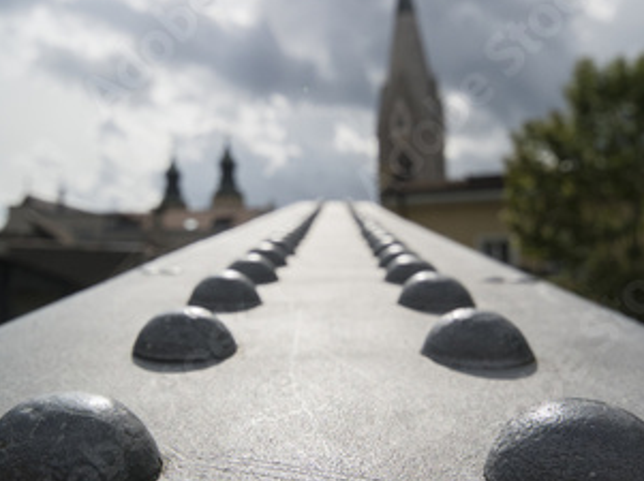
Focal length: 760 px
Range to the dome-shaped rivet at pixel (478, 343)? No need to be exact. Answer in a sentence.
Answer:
The camera depth at the dome-shaped rivet at pixel (478, 343) is 24 cm.
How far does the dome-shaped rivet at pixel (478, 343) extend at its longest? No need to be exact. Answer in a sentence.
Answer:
End to end, the dome-shaped rivet at pixel (478, 343) spans about 3 cm.
